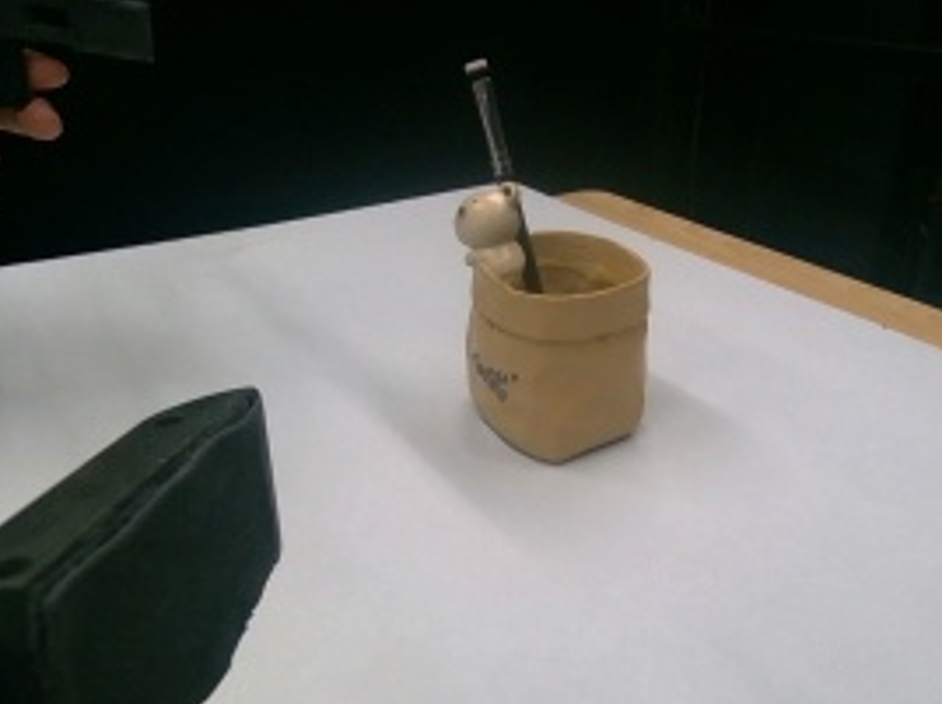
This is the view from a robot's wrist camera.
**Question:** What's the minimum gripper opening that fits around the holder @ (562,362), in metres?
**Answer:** 0.076 metres

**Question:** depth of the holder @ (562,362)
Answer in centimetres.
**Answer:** Maybe 29.8 centimetres.

